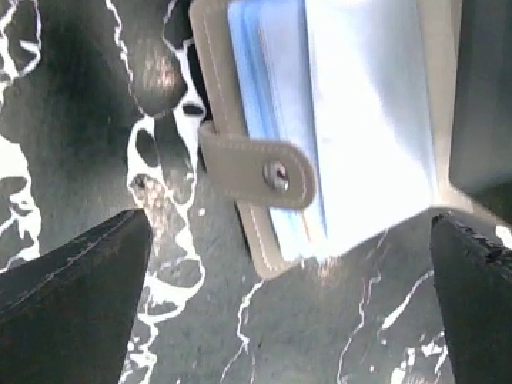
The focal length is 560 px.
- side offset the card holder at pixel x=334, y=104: right by 16 millimetres
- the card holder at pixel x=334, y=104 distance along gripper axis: 54 millimetres
